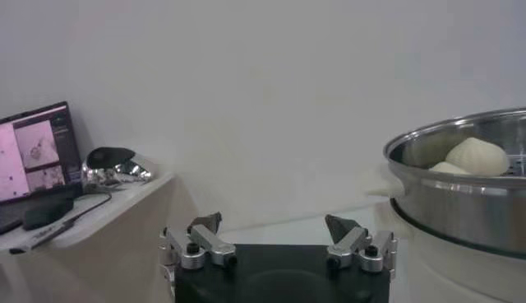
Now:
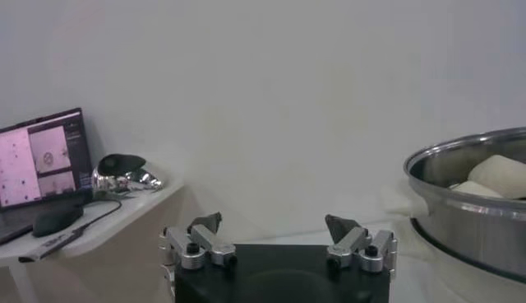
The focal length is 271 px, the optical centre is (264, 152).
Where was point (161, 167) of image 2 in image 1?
[150, 159]
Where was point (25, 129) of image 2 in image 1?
[11, 124]
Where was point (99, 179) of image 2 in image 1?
[89, 173]
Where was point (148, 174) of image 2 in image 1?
[138, 166]
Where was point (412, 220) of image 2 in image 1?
[391, 200]
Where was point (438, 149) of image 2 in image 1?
[416, 134]
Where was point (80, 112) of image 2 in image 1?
[66, 106]
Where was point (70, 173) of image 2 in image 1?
[58, 167]
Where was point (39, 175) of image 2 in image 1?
[27, 171]
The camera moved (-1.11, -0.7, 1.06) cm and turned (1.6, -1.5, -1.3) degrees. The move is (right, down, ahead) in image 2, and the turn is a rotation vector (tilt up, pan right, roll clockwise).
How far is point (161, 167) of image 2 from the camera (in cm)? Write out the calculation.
Match in image 1: (150, 159)
Lens distortion: small
Corrected for the turn = (150, 159) rotated by (-1.6, 1.5, 1.3) degrees = (158, 164)
Disparity in x = 158 − 161 = -3 px, too small to triangulate
Estimated depth ≈ 75.3 cm
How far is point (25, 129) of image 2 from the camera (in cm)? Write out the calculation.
Match in image 1: (11, 124)
Lens distortion: small
Corrected for the turn = (11, 124) rotated by (-1.6, 1.5, 1.3) degrees = (25, 127)
Disparity in y = 127 − 129 = -2 px, too small to triangulate
Estimated depth ≈ 77.1 cm
